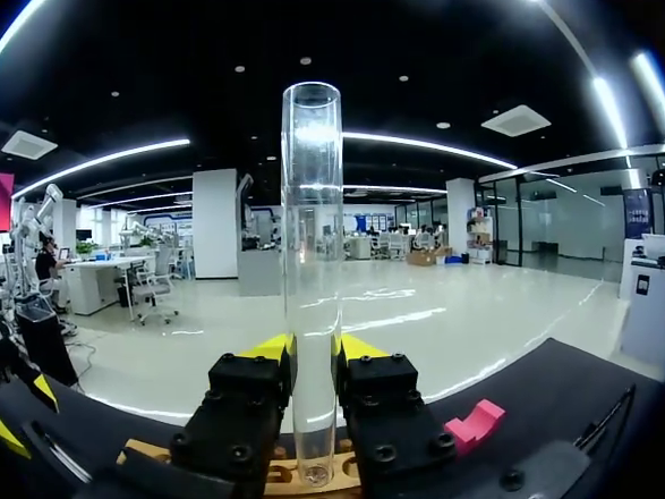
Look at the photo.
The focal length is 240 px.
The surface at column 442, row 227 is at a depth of 19.6 ft.
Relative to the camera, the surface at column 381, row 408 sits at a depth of 0.2 ft.
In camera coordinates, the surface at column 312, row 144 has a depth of 0.3 ft.
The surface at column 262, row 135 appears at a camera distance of 11.8 ft.
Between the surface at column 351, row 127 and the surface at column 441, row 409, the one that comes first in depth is the surface at column 441, row 409.
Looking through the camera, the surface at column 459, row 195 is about 18.7 ft away.
